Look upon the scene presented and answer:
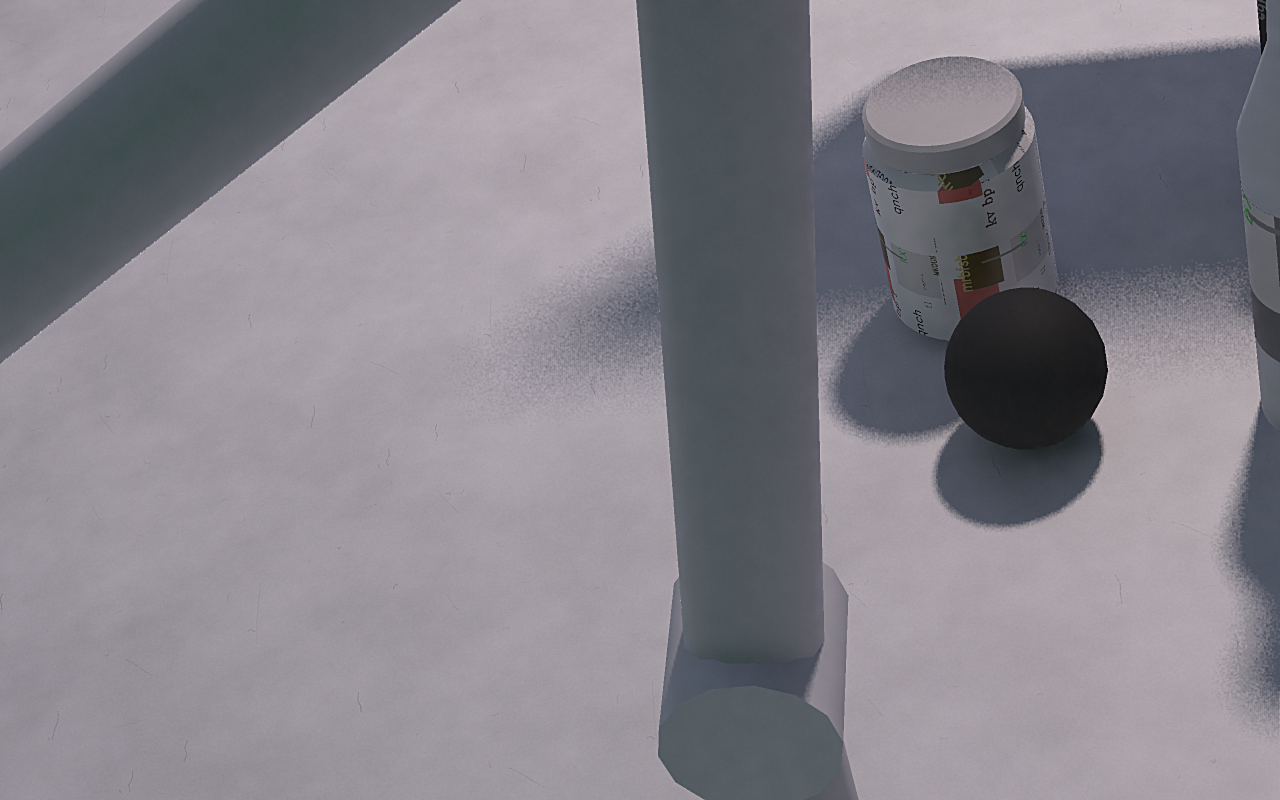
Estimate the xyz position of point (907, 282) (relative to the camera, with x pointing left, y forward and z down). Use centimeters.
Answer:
(-11.6, 114.6, -5.1)

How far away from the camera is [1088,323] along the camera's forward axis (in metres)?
1.072

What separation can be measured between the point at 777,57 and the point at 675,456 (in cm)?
14.2

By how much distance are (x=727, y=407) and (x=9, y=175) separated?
0.198 m

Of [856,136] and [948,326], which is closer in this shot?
[948,326]

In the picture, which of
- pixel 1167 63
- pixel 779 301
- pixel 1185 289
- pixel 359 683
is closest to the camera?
pixel 779 301

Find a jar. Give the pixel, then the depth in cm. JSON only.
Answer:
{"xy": [955, 189], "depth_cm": 109.8}

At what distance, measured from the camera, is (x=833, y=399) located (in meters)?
1.152

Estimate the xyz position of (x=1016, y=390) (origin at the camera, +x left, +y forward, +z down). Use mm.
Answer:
(-151, 1057, -4)

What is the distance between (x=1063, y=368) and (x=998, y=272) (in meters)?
0.085

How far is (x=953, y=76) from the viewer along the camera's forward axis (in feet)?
3.690

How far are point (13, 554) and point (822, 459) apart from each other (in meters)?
0.371

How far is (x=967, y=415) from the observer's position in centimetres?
107.8

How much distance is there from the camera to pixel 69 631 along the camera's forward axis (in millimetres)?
1148

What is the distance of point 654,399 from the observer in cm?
117.8

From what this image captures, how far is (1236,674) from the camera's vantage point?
3.229ft

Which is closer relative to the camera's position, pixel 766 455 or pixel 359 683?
pixel 766 455

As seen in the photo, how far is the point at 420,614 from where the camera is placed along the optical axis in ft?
3.631
